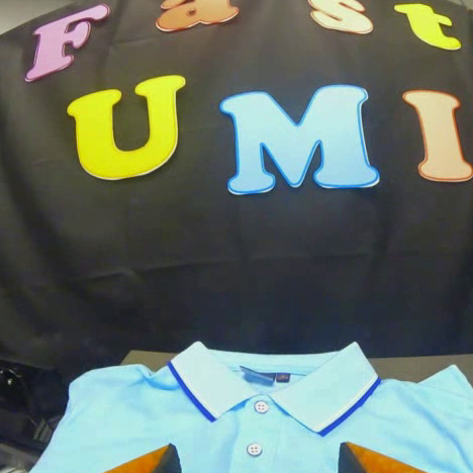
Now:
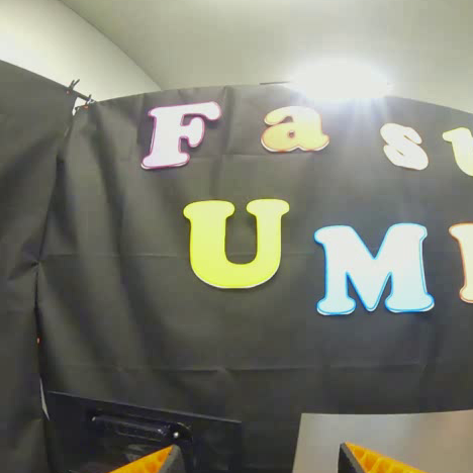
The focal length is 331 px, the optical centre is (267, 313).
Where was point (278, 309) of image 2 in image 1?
[183, 195]
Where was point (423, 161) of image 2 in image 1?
[367, 26]
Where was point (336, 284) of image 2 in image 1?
[249, 158]
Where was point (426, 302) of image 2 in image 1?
[368, 176]
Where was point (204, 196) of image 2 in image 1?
[89, 90]
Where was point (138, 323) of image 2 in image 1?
[36, 238]
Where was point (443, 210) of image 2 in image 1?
[393, 75]
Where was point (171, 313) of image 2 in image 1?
[64, 221]
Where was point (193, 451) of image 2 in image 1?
[27, 397]
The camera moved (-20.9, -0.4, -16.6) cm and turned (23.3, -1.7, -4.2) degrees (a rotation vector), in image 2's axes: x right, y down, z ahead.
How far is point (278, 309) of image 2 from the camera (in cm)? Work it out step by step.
In image 1: (183, 195)
Lens distortion: too large to triangulate
Depth by eye ≈ 98.4 cm
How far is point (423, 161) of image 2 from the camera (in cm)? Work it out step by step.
In image 1: (367, 26)
Lens distortion: too large to triangulate
Depth by eye ≈ 96.6 cm
